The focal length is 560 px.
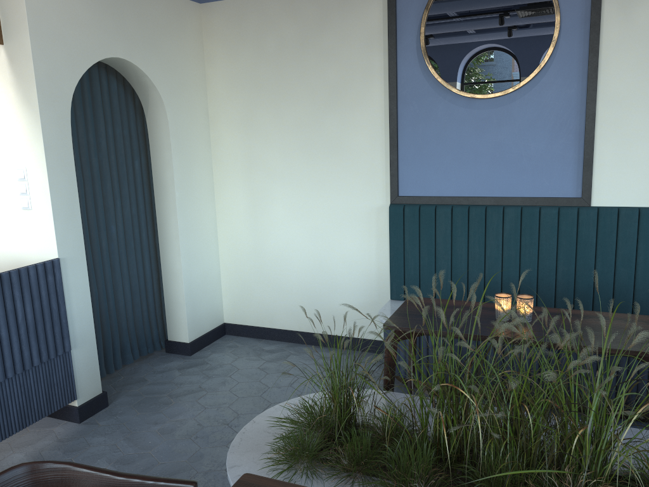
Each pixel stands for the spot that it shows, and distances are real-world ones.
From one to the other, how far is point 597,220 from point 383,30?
1.87 m

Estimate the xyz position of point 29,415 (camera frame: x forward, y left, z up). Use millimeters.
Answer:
(3075, 1614, -941)

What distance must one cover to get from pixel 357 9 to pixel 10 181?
248cm

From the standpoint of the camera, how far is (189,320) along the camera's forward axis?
437 centimetres

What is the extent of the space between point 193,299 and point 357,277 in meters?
1.30

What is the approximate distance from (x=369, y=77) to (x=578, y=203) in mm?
1621

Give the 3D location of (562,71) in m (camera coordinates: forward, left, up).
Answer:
(3.45, -1.46, 1.06)

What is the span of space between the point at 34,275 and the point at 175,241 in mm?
1293

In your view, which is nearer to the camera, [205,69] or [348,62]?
[348,62]

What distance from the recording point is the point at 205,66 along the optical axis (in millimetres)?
4425

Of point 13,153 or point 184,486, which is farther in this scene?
point 13,153

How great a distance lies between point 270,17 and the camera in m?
4.13

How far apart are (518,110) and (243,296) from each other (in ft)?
8.42

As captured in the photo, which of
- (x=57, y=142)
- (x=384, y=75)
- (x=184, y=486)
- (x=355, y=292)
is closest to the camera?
(x=184, y=486)

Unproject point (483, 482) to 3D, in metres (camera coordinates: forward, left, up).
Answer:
(1.81, -0.51, -0.77)

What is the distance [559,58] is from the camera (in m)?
3.44

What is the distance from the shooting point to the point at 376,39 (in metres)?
3.86

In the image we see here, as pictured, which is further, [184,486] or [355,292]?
[355,292]

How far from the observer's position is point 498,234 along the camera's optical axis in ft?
12.2

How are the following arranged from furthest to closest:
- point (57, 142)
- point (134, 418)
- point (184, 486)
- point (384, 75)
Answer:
point (384, 75) → point (134, 418) → point (57, 142) → point (184, 486)

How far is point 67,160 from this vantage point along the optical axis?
3.25 metres

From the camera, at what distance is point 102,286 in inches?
155

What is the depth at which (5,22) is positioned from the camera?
9.96 feet
